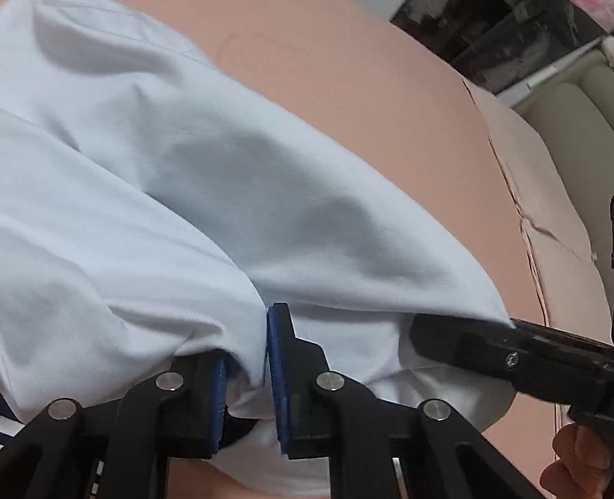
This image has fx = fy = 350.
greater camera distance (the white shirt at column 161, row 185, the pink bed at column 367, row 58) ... the pink bed
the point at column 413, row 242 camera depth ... 11.9 cm
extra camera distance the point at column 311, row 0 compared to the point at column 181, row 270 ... 67.7 cm
